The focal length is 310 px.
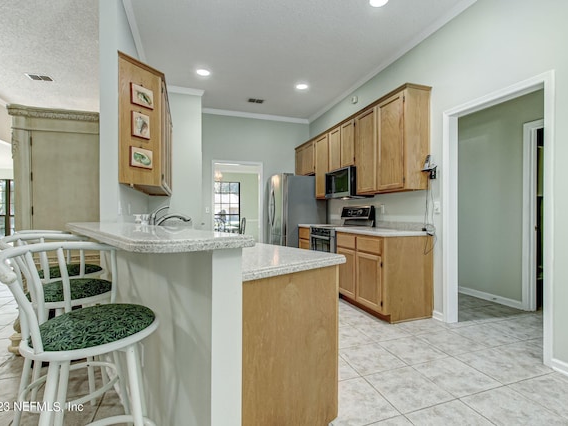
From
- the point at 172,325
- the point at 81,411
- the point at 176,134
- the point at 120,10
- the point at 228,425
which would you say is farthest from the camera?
the point at 176,134

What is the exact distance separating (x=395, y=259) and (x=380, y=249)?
17 cm

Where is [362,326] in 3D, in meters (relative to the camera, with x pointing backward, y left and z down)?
(-2.95, -0.75, 1.08)

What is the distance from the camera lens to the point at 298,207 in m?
5.21

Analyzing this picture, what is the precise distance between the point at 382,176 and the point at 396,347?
183 centimetres

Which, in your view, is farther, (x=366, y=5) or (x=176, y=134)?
(x=176, y=134)

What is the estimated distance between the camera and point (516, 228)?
344cm

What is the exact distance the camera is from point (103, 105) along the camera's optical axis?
7.39 ft

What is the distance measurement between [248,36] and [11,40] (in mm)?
2654

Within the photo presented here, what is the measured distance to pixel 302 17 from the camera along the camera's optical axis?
3021 millimetres

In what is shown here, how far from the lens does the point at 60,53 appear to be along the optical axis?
3879 mm

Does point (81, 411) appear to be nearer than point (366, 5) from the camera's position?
Yes

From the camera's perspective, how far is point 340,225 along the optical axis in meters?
4.97

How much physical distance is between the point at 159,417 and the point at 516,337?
2.79 meters

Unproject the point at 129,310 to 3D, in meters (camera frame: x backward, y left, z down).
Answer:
(-1.16, 0.56, 0.36)

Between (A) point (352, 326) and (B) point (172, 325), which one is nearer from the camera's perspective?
(B) point (172, 325)

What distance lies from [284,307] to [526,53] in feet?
8.54

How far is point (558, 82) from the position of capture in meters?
2.05

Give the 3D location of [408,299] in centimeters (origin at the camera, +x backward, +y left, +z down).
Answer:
(-308, -124, 86)

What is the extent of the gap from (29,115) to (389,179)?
10.6 feet

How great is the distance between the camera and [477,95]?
8.79 ft

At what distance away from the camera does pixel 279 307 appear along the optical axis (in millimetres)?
1254

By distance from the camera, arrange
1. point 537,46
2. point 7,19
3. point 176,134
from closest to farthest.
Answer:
point 537,46 → point 7,19 → point 176,134
